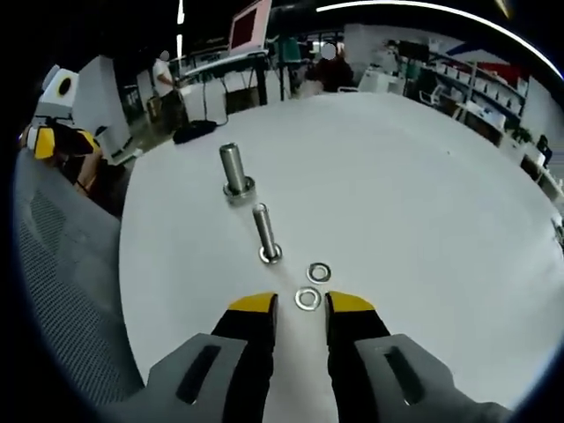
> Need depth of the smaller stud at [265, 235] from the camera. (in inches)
5.0 inches or so.
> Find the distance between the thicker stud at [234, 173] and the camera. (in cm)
I'd estimate 17.8 centimeters.
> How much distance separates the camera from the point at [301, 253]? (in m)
Looks like 0.159 meters.
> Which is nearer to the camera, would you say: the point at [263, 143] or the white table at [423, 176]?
Should be the white table at [423, 176].
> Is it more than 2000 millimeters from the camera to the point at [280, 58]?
nope
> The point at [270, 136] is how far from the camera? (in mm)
The depth is 331 millimeters.
